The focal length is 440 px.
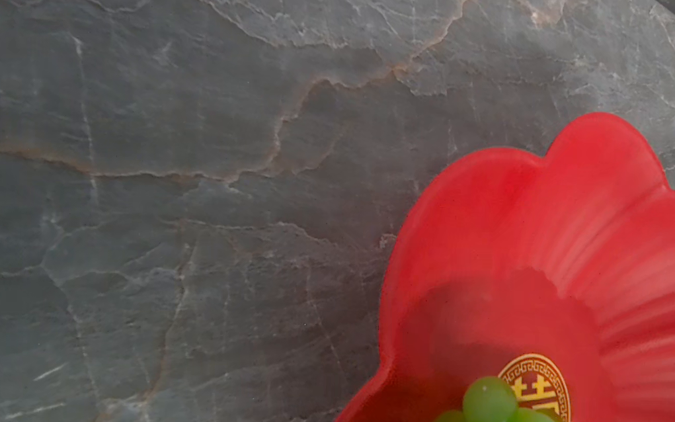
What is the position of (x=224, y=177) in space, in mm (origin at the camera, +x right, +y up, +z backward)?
(-34, 10, -158)

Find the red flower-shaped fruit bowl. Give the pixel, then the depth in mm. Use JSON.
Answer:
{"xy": [639, 251], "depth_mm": 199}

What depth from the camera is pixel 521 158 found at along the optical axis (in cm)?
13.8

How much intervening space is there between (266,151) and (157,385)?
0.074m

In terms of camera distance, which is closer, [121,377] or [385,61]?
[121,377]

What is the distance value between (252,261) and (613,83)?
23.1 centimetres

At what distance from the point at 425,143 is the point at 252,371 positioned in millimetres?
104

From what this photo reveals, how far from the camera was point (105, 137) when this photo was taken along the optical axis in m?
0.148

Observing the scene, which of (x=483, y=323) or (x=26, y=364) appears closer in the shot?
(x=26, y=364)

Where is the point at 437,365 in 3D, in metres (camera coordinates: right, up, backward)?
(0.042, -0.059, -0.178)

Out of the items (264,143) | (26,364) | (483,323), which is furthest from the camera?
(483,323)

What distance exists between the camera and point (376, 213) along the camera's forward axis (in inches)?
6.97

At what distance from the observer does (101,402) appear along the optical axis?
0.143m

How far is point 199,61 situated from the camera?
0.519ft

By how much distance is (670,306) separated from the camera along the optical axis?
0.205 m

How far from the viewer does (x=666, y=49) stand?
26.9cm

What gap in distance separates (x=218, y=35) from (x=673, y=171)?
0.949 ft

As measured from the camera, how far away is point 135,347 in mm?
146
